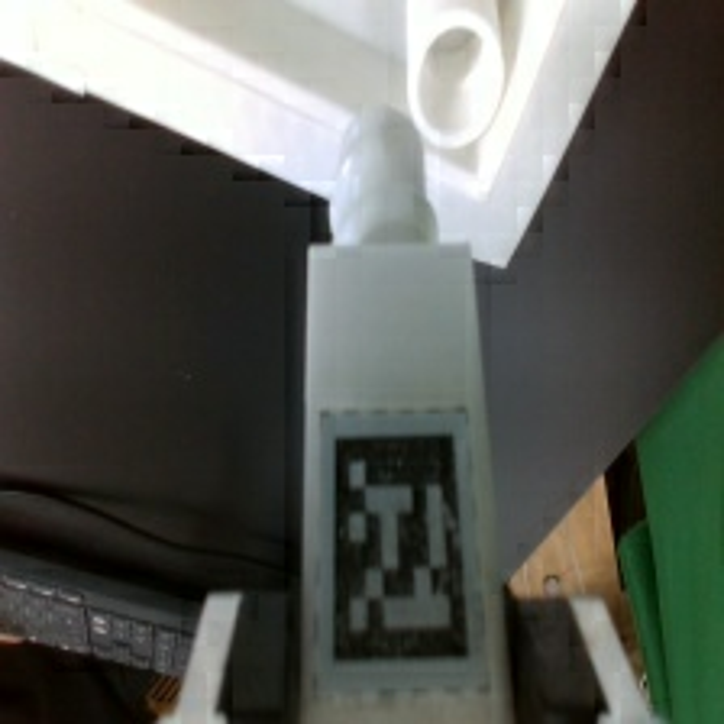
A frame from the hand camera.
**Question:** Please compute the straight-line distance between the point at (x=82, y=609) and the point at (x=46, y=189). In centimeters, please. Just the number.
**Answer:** 28.5

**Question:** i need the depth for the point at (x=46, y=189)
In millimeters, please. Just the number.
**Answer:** 251

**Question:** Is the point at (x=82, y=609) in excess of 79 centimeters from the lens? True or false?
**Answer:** false

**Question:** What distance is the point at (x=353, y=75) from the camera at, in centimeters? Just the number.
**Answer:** 19.1

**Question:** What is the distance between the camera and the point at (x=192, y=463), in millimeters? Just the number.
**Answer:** 374

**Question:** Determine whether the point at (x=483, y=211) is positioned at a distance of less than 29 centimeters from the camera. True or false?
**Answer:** true

